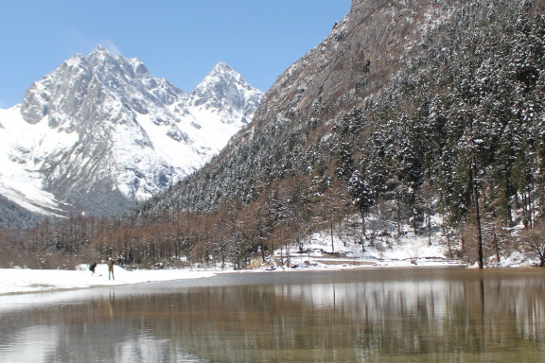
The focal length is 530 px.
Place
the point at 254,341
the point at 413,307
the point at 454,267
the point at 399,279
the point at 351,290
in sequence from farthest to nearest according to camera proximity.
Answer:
the point at 454,267 → the point at 399,279 → the point at 351,290 → the point at 413,307 → the point at 254,341

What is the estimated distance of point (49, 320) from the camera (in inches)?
927

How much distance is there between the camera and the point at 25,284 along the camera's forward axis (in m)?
47.6

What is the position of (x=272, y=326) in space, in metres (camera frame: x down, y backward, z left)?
(5.82, -20.90, 0.04)

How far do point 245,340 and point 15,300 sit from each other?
2403 centimetres

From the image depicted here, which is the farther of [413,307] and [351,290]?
[351,290]

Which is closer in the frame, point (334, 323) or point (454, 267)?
point (334, 323)

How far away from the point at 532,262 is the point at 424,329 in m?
56.1

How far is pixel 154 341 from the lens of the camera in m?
17.8

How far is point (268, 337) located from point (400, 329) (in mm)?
4696

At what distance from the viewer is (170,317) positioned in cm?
2519

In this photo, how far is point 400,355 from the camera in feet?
45.8

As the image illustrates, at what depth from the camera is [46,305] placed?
30.9m

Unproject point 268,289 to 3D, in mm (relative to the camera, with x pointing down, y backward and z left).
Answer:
(9547, -45946, 417)

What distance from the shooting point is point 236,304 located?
31.5 meters

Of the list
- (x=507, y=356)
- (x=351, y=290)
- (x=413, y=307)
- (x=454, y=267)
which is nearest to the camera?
(x=507, y=356)

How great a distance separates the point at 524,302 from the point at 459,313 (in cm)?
559

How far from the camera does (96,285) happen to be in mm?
52775

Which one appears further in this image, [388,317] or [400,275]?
[400,275]

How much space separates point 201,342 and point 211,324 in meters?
4.70

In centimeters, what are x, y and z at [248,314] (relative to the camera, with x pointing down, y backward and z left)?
(661, -2588, 122)

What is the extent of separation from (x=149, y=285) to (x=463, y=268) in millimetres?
42228

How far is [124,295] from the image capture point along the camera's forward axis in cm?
4015
